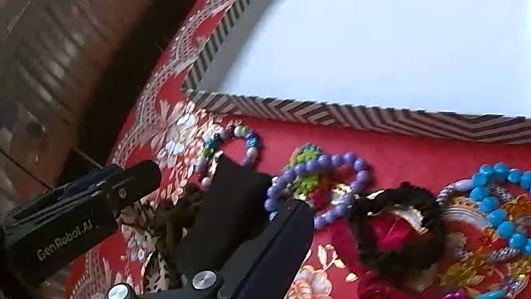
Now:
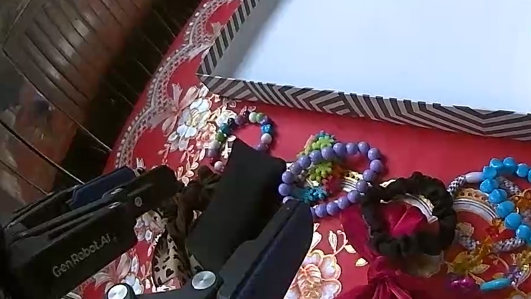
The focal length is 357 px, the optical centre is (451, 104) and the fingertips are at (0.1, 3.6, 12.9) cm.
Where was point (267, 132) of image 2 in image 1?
[253, 146]
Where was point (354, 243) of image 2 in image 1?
[344, 258]
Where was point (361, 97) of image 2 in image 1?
[344, 106]
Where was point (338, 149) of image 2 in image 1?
[323, 161]
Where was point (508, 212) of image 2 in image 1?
[501, 220]
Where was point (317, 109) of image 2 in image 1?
[303, 121]
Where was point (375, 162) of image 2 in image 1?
[361, 173]
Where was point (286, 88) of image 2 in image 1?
[269, 100]
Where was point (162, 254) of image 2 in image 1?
[153, 274]
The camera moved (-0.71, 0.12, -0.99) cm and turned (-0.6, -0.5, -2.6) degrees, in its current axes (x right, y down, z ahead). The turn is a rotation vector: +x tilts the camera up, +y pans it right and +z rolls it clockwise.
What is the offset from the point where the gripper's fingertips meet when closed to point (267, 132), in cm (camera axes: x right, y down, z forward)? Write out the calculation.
In image 1: (253, 146)
Lens distortion: too large to triangulate
Estimated depth ≈ 27.6 cm
Right of the camera ≈ -15.7 cm
Down from the camera ≈ 2.4 cm
Offset = (right, down, depth) - fingertips = (-15.7, 2.4, 27.6) - (0.1, 3.6, 12.9) = (-15.8, -1.2, 14.7) cm
Would the fingertips close on that exact spot? no
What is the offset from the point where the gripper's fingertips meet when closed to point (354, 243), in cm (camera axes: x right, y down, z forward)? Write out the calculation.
In image 1: (344, 258)
Lens distortion: too large to triangulate
Estimated depth ≈ 21.2 cm
Right of the camera ≈ -6.2 cm
Down from the camera ≈ 9.0 cm
Offset = (right, down, depth) - fingertips = (-6.2, 9.0, 21.2) - (0.1, 3.6, 12.9) = (-6.3, 5.4, 8.3) cm
Would the fingertips close on that exact spot? no
